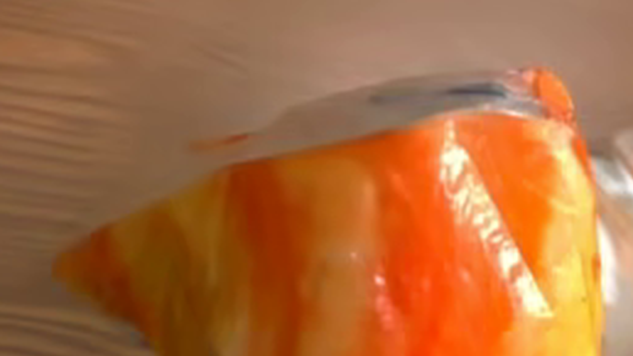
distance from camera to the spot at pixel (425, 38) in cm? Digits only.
40.5
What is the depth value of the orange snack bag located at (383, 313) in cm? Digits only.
6.6
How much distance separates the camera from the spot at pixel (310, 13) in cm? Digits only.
40.1
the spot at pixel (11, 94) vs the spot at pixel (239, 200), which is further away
spot at pixel (11, 94)
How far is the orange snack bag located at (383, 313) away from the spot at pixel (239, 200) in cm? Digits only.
1.7
